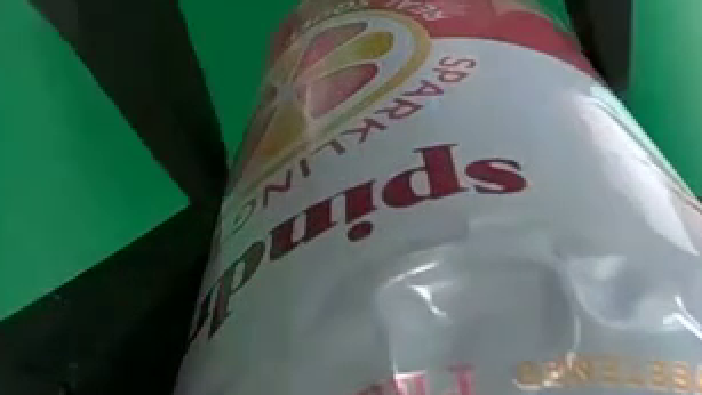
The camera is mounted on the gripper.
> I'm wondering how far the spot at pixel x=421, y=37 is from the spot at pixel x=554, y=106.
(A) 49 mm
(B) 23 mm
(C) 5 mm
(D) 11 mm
B
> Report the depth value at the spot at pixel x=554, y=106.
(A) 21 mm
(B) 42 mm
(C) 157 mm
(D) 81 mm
D
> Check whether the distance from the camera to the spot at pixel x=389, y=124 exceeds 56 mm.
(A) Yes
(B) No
A
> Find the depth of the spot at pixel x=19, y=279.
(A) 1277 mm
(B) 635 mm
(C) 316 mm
C
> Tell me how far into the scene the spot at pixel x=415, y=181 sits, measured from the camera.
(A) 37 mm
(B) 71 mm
B
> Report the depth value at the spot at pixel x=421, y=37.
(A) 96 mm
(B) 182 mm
A
